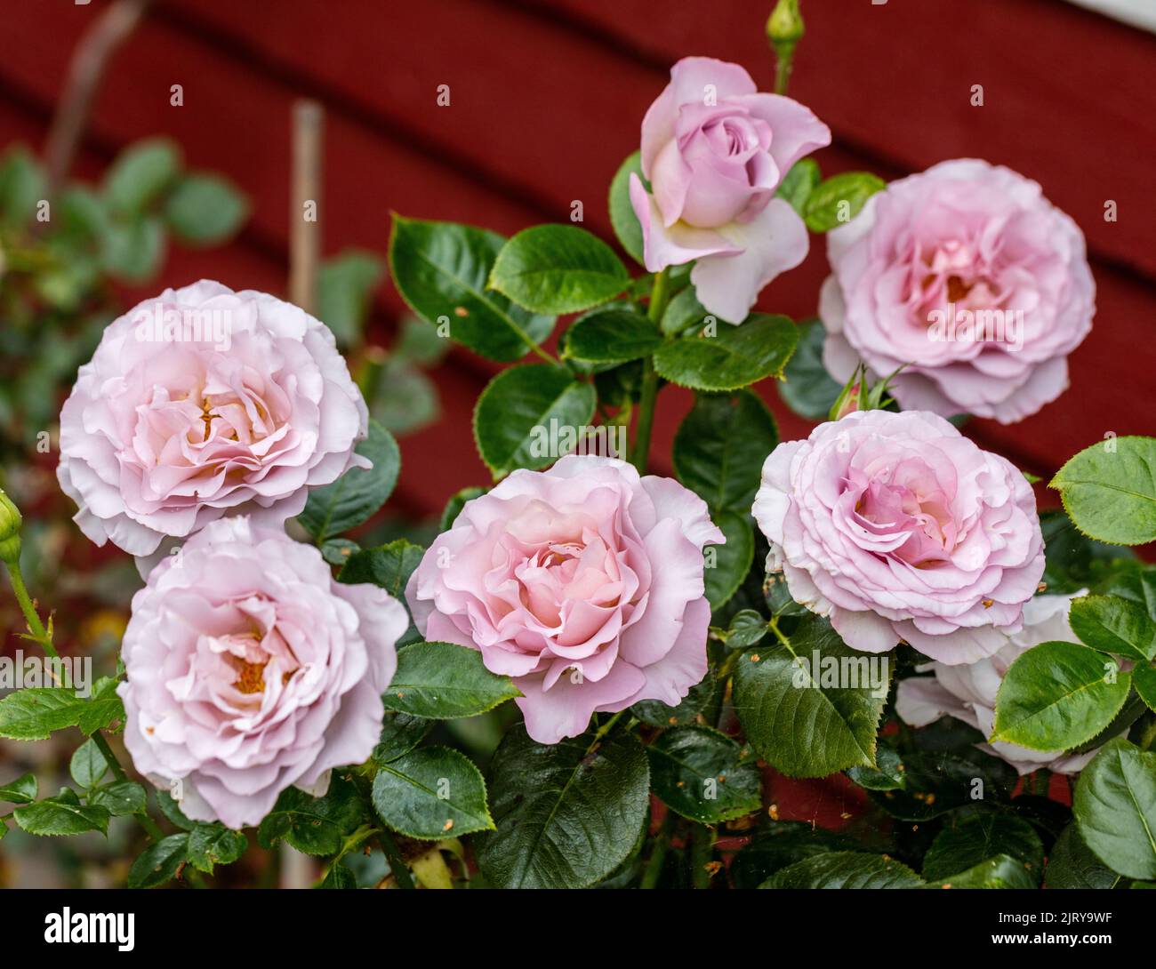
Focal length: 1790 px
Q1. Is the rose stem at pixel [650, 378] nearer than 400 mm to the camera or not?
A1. no

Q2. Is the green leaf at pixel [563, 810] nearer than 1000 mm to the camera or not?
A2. yes

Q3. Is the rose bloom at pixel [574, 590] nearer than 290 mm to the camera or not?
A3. no

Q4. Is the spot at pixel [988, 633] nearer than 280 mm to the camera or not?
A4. no

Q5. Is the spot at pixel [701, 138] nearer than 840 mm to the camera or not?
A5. yes

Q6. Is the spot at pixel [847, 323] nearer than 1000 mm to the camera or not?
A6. yes

